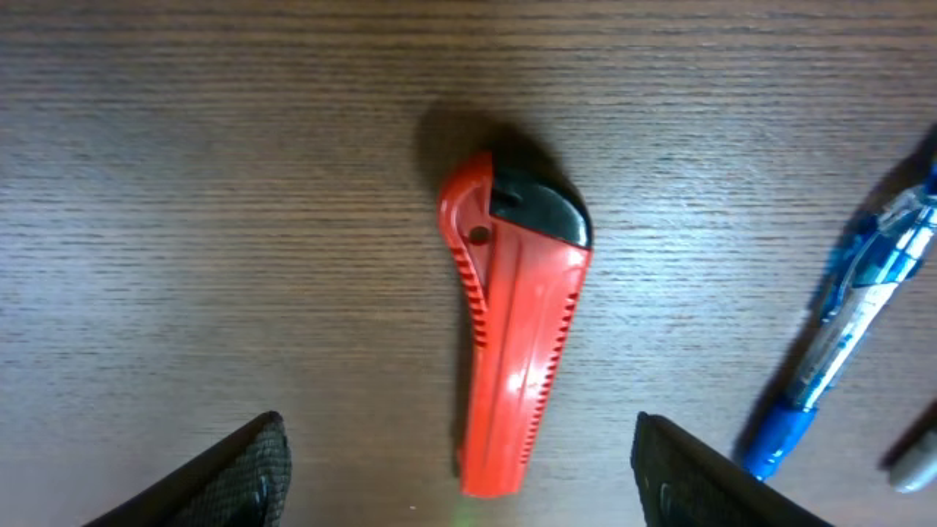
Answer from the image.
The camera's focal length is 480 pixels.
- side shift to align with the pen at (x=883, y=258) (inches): 4.4 to the right
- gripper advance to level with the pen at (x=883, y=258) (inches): 1.7
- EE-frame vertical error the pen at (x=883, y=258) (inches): 0.8 up
